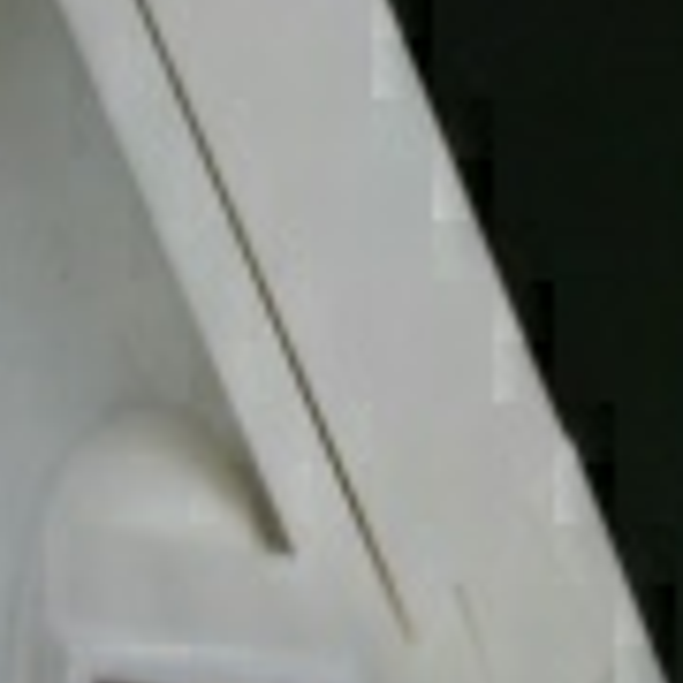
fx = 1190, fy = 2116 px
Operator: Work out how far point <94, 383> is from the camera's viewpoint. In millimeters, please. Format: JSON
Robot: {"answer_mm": 154}
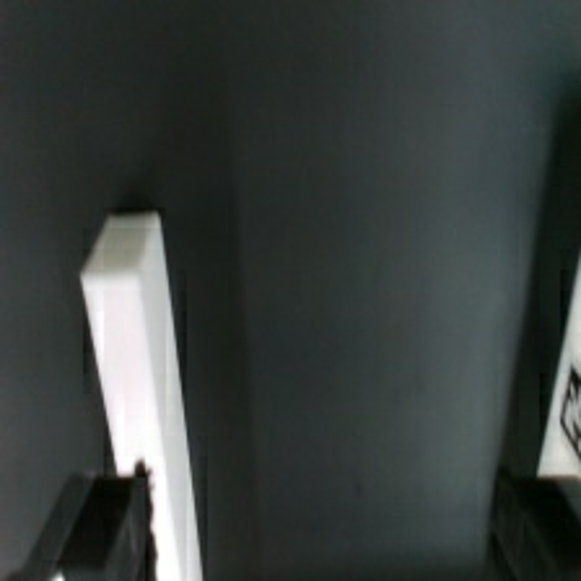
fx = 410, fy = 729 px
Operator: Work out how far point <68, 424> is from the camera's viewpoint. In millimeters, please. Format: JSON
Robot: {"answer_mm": 203}
